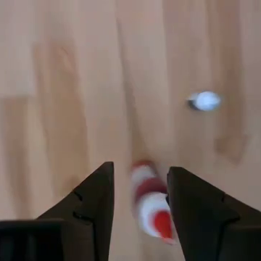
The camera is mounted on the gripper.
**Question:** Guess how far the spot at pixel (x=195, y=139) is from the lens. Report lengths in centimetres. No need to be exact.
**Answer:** The depth is 25 centimetres.

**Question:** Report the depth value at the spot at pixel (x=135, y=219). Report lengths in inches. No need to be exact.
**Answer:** Estimated at 10 inches.

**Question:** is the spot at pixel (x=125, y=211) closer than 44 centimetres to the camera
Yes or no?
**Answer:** yes

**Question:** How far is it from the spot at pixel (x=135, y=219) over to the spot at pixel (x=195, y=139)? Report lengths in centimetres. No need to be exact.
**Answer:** ~11 centimetres

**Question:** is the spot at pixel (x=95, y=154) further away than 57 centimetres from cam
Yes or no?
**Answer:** no

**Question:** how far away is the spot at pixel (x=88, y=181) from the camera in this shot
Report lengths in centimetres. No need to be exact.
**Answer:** Depth: 8 centimetres.

